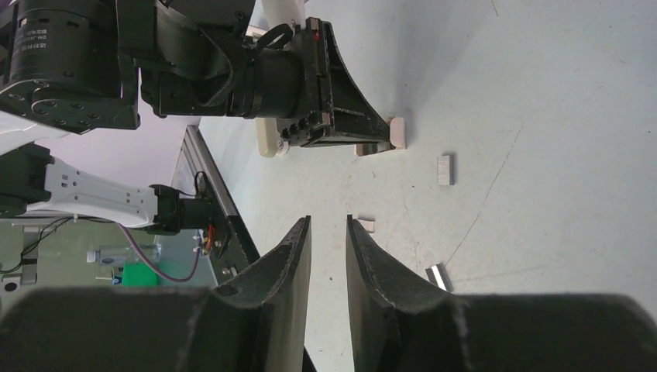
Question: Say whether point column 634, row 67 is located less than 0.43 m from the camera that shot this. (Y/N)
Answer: Y

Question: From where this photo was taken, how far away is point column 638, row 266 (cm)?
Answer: About 20 cm from the camera.

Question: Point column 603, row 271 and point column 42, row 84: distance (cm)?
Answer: About 36 cm apart.

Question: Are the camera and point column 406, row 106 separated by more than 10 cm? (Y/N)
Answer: Y

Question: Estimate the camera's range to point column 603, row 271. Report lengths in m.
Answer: I'd say 0.21 m.

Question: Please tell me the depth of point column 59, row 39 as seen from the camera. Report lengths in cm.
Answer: It's about 19 cm away.

